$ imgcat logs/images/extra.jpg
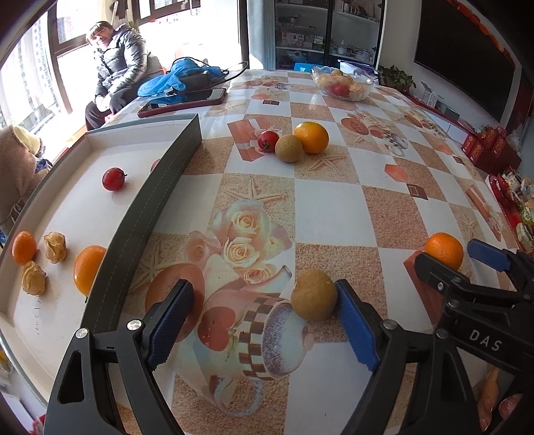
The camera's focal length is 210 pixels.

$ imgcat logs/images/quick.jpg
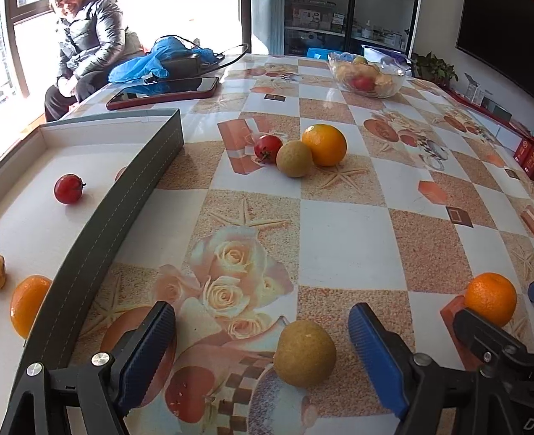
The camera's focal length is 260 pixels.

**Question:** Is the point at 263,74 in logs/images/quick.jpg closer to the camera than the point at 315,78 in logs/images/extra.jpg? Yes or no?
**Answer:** No.

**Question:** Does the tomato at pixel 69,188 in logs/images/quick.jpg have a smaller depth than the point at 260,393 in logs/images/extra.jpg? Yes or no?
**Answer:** No.

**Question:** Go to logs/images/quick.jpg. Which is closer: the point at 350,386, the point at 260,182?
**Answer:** point at 350,386

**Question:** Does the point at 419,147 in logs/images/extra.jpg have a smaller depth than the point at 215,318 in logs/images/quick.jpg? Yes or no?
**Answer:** No.

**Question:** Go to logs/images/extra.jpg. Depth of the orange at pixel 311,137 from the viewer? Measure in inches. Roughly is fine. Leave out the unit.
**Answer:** 7

